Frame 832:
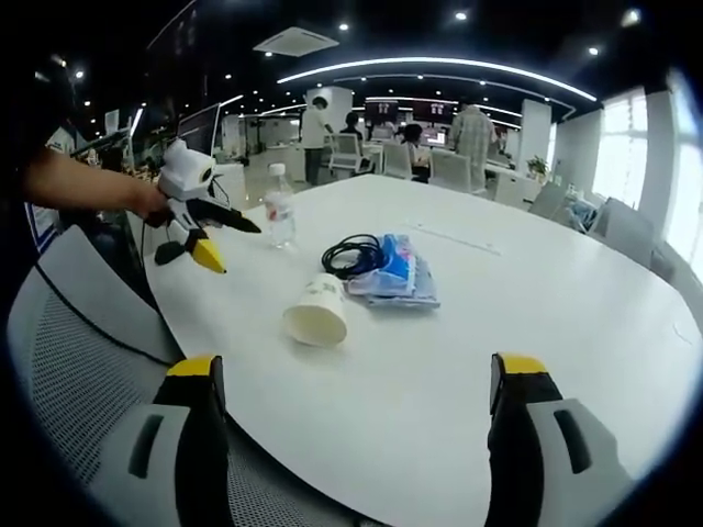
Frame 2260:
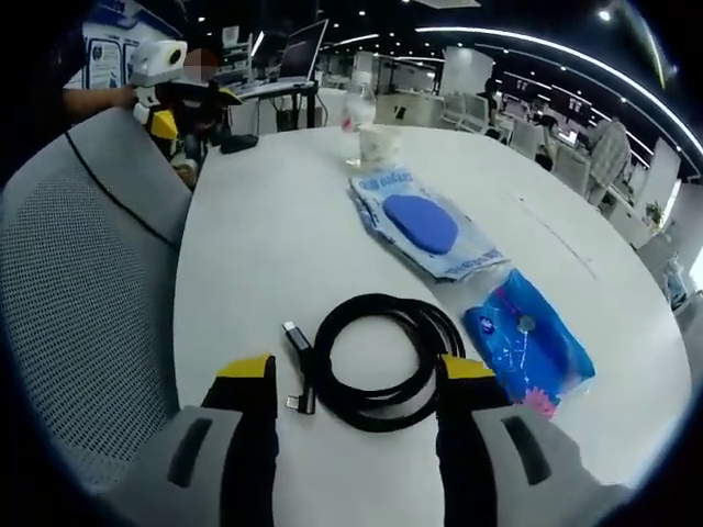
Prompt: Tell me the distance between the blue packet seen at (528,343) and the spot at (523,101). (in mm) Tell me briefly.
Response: Roughly 3764 mm in a straight line.

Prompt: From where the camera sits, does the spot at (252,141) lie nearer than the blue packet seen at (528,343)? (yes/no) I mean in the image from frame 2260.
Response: no

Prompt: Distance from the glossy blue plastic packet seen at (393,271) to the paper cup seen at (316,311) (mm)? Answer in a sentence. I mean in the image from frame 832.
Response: It comes to 142 mm.

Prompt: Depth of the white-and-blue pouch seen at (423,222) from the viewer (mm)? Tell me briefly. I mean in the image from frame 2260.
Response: Looks like 267 mm.

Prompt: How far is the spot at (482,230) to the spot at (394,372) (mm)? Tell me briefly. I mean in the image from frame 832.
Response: Looks like 555 mm.

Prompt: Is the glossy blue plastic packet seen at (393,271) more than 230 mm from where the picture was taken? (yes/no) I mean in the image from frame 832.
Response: yes

